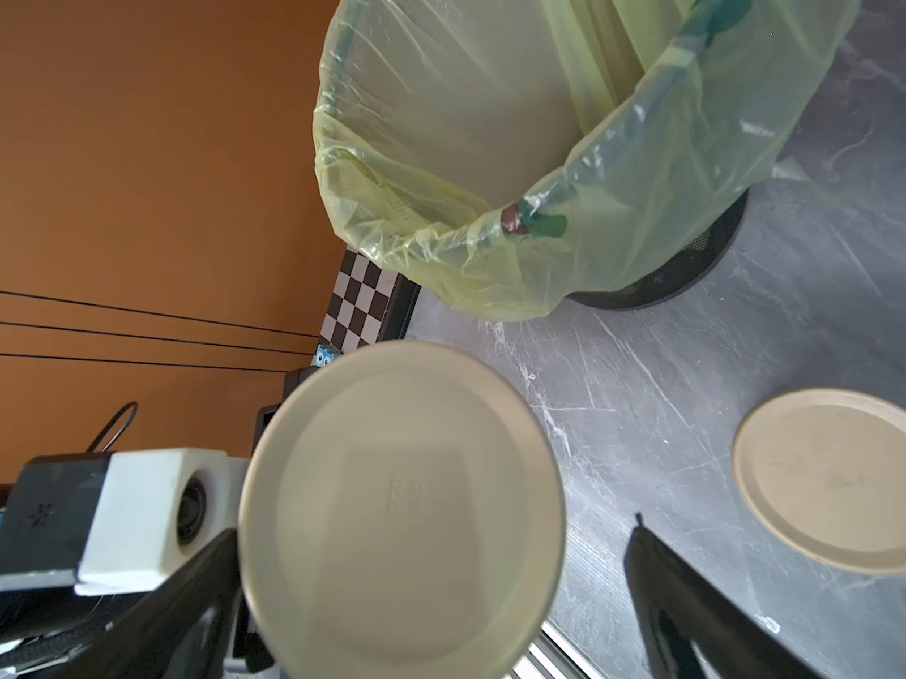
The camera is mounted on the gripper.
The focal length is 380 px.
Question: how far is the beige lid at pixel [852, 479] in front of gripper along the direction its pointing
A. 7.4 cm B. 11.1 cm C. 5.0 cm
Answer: A

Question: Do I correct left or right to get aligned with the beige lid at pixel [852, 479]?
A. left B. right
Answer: B

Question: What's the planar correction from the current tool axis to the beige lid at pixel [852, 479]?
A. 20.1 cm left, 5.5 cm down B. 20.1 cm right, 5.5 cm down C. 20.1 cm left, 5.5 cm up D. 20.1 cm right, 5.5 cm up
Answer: B

